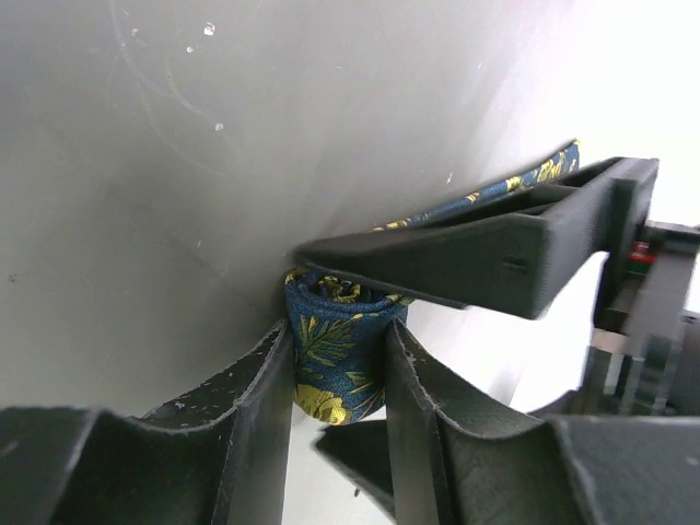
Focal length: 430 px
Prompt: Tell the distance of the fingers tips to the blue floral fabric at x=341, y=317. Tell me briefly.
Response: 2.6cm in a straight line.

